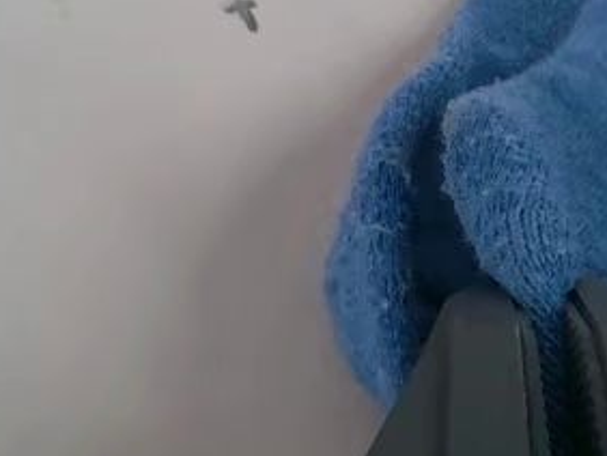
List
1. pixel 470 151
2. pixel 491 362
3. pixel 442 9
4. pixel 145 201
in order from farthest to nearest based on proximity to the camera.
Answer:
pixel 442 9
pixel 145 201
pixel 470 151
pixel 491 362

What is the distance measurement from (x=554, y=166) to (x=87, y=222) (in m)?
0.067

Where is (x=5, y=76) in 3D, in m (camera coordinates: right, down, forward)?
(-0.044, -0.023, 0.137)

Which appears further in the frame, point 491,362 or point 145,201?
point 145,201

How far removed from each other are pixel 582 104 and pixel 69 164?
79mm

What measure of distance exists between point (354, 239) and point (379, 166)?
1.3cm

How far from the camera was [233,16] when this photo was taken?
0.531 feet

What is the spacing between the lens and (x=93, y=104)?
140 millimetres

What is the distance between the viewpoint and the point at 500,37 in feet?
0.588

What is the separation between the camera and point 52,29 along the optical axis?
0.145 m

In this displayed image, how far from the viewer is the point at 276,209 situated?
0.142 m

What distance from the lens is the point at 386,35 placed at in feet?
0.575

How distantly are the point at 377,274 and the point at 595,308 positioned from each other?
3.3cm

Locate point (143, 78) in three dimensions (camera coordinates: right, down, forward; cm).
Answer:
(-2.6, -2.5, 14.6)

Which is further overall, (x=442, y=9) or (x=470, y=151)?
(x=442, y=9)

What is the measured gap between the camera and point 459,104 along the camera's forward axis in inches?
4.55

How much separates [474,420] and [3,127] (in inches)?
3.59

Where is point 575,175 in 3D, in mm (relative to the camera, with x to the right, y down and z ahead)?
(38, -7, 115)

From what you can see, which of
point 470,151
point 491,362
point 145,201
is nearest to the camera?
point 491,362

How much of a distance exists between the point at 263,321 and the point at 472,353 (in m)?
0.058

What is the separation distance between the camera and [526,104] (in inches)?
4.81

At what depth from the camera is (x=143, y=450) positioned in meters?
0.114
